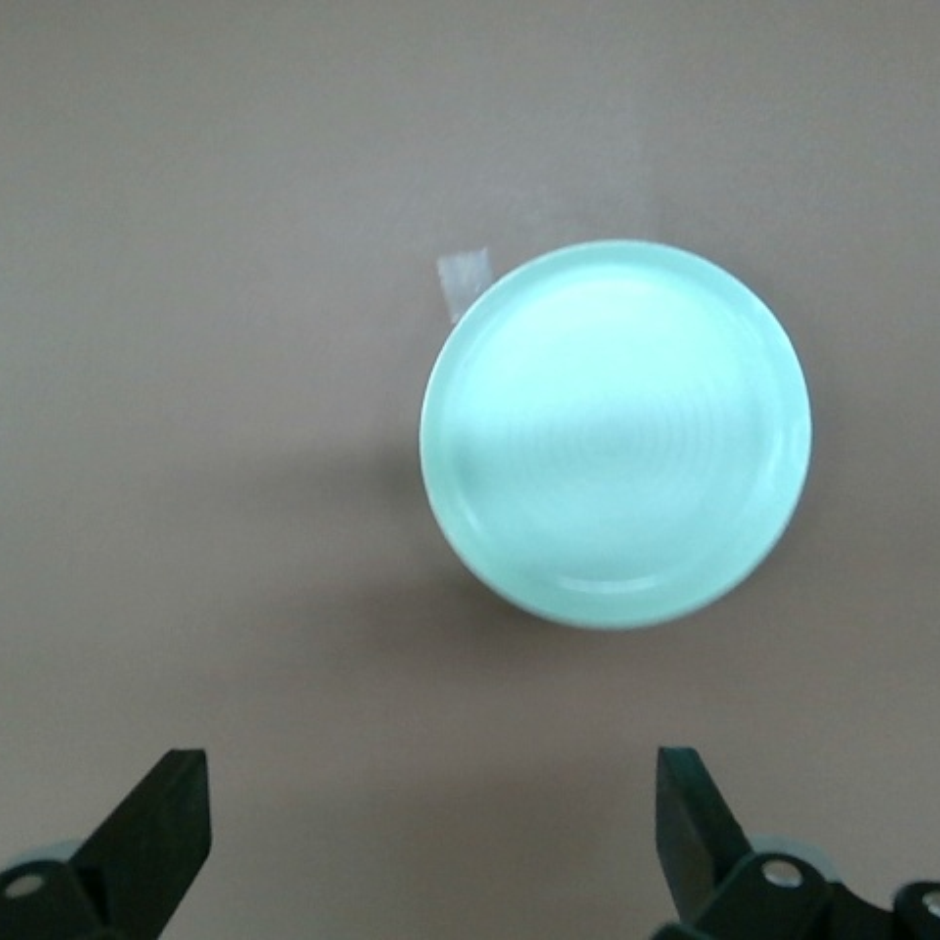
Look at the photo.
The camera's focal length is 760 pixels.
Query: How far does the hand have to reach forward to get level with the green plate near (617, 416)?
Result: ~8.2 inches
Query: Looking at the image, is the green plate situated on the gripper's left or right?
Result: right
